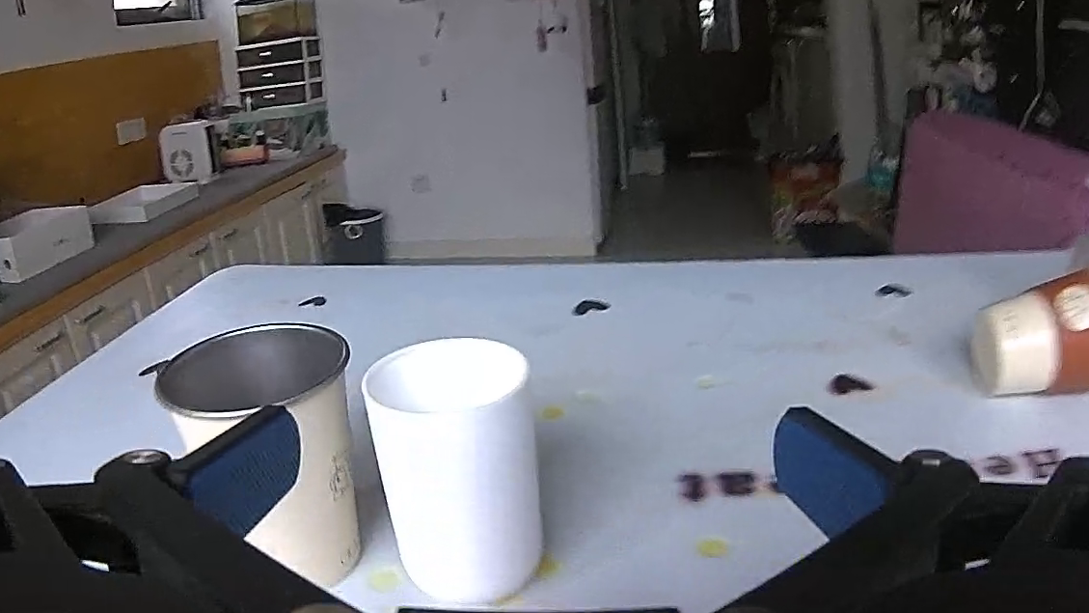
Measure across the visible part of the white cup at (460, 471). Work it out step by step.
Real span ~ 5.9 cm
Edges: (380, 478), (537, 465)
Span in pixels = sqrt((537 - 380)**2 + (478 - 465)**2) = 158 px
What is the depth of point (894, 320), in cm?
48.6
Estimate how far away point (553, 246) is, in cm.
296.6
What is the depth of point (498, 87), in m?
2.790
